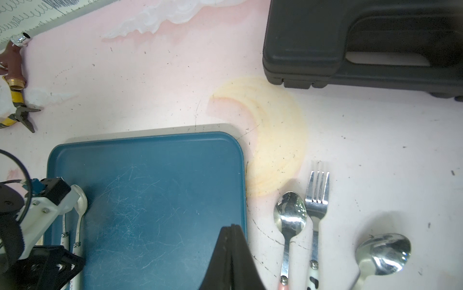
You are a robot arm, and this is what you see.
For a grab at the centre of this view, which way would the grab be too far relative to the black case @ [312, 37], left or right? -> Left.
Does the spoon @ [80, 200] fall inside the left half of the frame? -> Yes.
